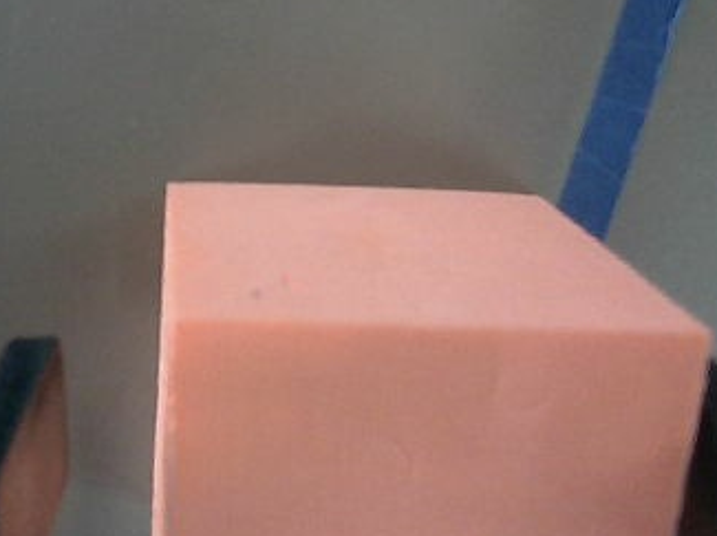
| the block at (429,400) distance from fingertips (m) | 0.048 |
